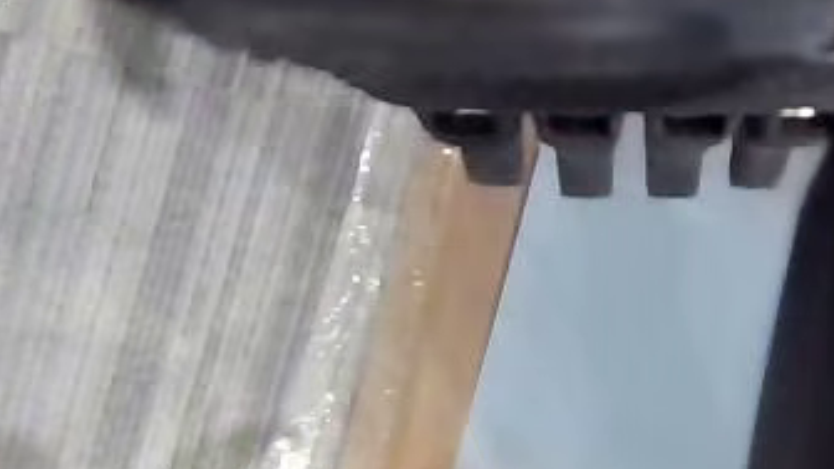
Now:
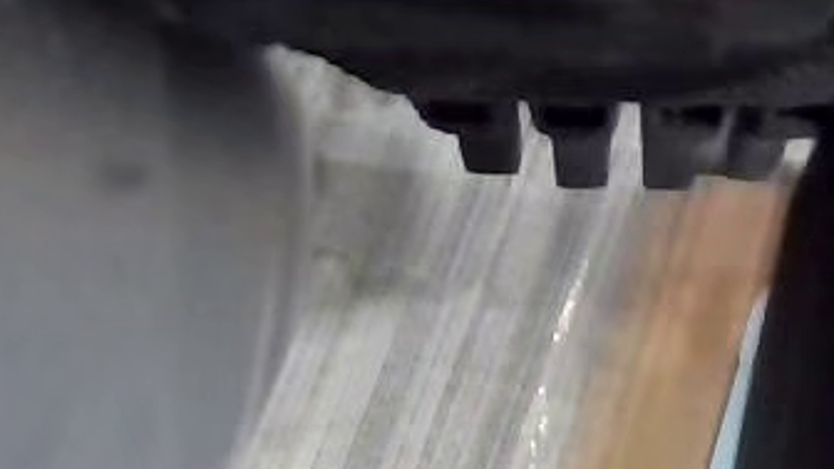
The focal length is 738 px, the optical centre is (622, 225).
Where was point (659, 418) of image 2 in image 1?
[469, 211]
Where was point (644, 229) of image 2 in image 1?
hidden
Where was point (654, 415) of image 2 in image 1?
[465, 210]
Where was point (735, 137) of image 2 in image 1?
on the gripper
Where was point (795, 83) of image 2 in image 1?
on the gripper
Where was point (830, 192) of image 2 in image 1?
on the gripper
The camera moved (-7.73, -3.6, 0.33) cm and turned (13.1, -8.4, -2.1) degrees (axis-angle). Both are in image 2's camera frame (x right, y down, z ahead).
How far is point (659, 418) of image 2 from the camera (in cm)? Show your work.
In image 1: (469, 211)
Lens distortion: small
With the camera's turn undone = (469, 211) rotated by (-13.1, 8.4, 2.1) degrees = (575, 377)
Shift in x = 575 − 659 = -84 px
Pixels from centre = 575 − 622 = -47 px
Depth = (focal length × move right − pixels from centre × move ahead) ÷ shift = (738 × (-7.73) − (-47) × 0.33) ÷ (-84) = (-5704.74 − (-15.51)) ÷ (-84) = -5689.23 ÷ (-84) = 67.7 cm
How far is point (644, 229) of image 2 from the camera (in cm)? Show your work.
In image 1: hidden, so can't triangulate
Depth ≈ 78.2 cm
